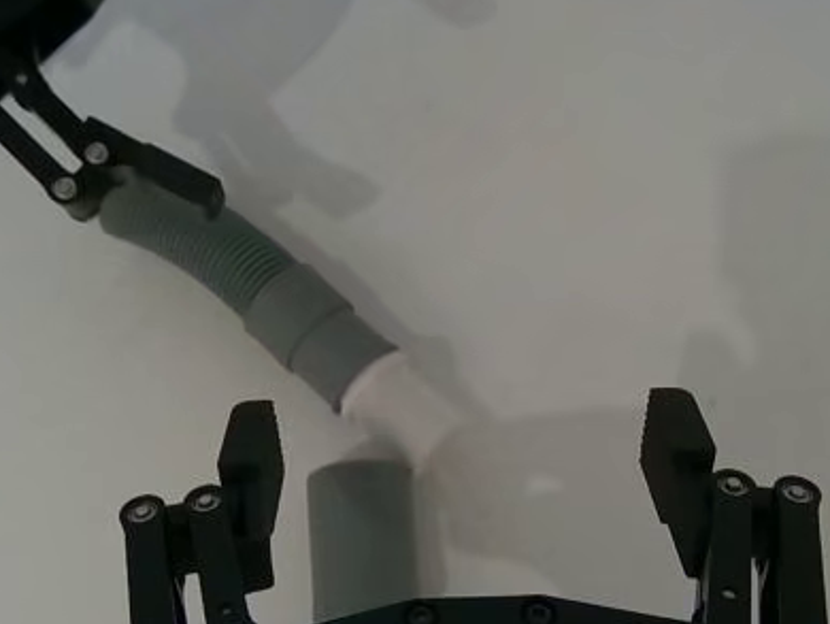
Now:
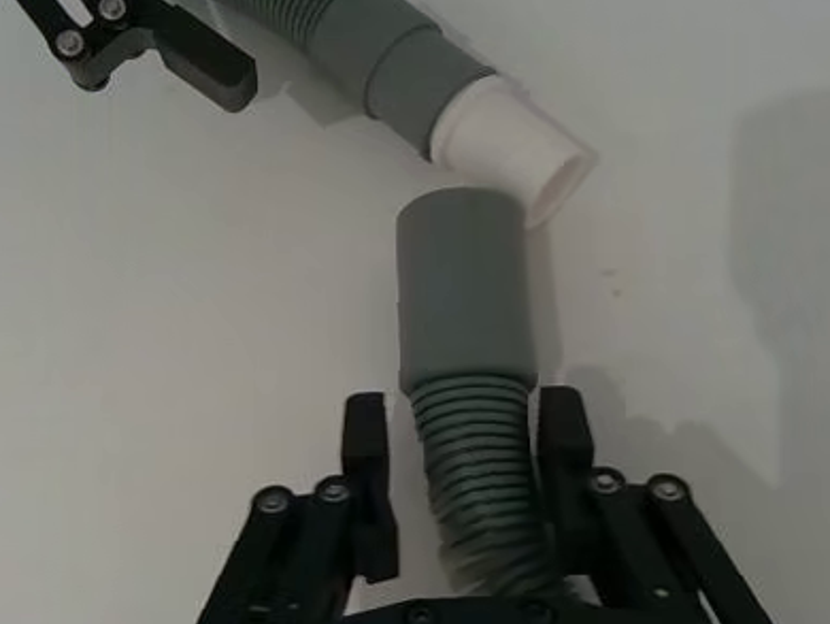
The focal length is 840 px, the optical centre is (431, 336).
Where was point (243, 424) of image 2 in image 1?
out of view
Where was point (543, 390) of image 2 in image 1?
out of view
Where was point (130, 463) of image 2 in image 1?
out of view
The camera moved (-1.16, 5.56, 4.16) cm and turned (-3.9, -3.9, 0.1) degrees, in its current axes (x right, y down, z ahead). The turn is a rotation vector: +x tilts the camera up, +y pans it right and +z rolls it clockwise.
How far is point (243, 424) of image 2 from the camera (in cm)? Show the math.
In image 1: out of view, so can't triangulate
Estimated depth ≈ 17.3 cm
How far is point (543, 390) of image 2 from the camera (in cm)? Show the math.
In image 1: out of view, so can't triangulate
Estimated depth ≈ 16.1 cm
